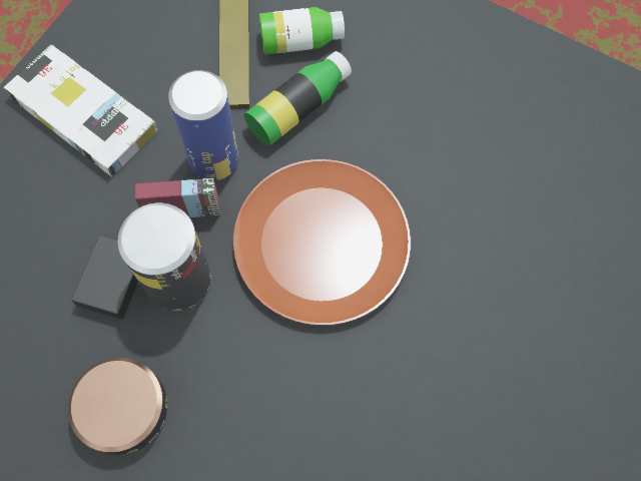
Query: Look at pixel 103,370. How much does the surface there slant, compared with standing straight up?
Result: 89 degrees
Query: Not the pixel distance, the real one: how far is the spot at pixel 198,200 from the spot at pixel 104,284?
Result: 12.2cm
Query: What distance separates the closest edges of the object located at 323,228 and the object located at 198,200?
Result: 2.1cm
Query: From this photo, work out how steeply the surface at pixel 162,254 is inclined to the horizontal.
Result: 0 degrees
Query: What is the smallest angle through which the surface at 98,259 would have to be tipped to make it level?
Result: 0 degrees
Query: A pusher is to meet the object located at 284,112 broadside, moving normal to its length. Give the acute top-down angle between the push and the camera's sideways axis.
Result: 44 degrees
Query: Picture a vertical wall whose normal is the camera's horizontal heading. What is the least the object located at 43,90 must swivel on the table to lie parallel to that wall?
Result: 38 degrees
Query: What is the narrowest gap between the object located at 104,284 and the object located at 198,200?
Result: 3.5cm
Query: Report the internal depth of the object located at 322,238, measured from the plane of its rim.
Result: 1.2cm
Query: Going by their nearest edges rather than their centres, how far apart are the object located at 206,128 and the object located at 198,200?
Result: 2.2cm
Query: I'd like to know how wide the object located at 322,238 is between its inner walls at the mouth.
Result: 17.5cm
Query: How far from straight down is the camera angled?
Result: 21 degrees
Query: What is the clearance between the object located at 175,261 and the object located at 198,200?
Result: 3.4cm
